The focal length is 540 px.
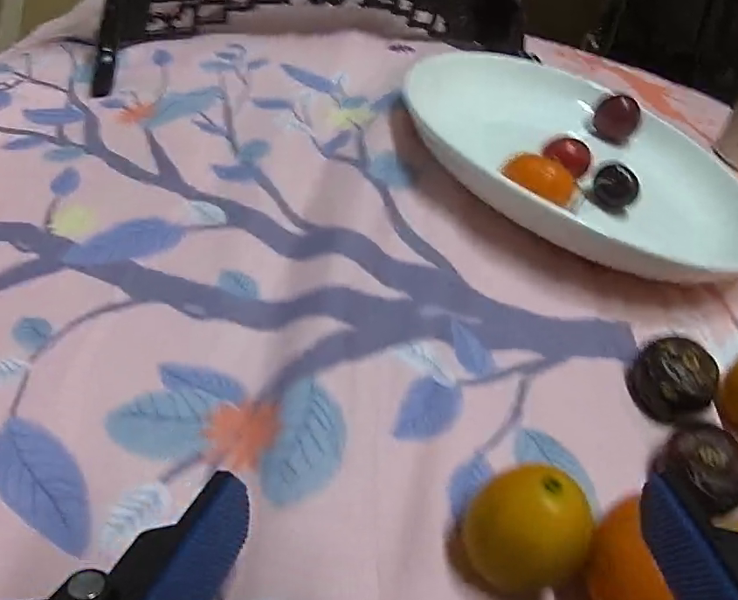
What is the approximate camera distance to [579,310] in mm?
234

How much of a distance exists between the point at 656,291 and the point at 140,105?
0.33 meters

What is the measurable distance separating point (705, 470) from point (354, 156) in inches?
8.97

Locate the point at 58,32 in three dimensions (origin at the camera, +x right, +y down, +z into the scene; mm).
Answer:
(-288, -240, 382)

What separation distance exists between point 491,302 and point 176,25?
35.1cm

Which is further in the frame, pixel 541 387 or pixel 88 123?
pixel 88 123

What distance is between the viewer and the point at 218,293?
0.20 m

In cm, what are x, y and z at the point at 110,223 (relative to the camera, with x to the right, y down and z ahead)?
(-11.9, -3.6, 22.5)

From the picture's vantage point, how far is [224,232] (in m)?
0.23

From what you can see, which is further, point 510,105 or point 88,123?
point 510,105

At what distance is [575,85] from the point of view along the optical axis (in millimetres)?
400

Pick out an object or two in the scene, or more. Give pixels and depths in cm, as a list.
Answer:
- white oval plate [686,227]: 31.1 cm

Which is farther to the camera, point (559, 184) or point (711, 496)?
point (559, 184)

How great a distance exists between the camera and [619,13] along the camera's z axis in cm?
98.8

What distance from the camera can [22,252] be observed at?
0.665 ft

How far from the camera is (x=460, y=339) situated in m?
0.21

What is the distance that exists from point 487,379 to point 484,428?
0.02 m

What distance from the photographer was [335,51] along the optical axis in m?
0.42
